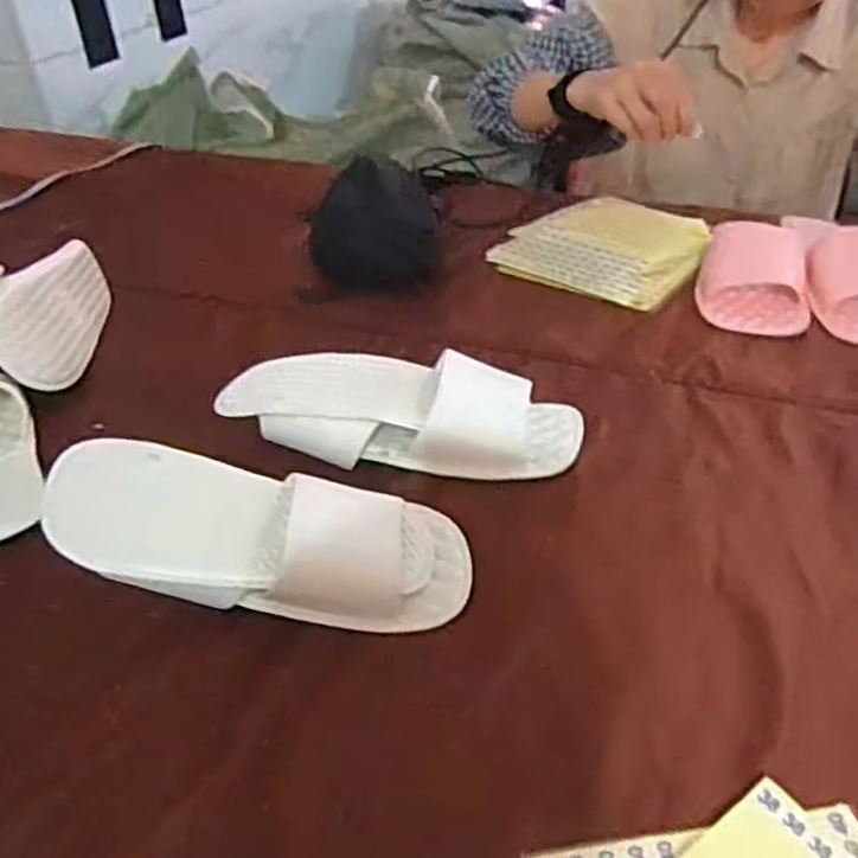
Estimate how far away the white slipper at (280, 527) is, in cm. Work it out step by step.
Opposite edges: (41, 496), (471, 586)
Actual size across the line of sight ≈ 26.9 cm
Apparent size = √((471 - 41)² + (586 - 496)²) = 439 px
Focal length ≈ 850 px
Distance from the camera = focal length × actual size / apparent size = 850 × 26.9 / 439 = 52.1 cm
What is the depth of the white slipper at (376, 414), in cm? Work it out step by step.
Opposite edges: (216, 395), (584, 428)
Actual size across the line of sight ≈ 27.8 cm
Apparent size = √((584 - 216)² + (428 - 395)²) = 369 px
Distance from the camera = focal length × actual size / apparent size = 850 × 27.8 / 369 = 64.0 cm
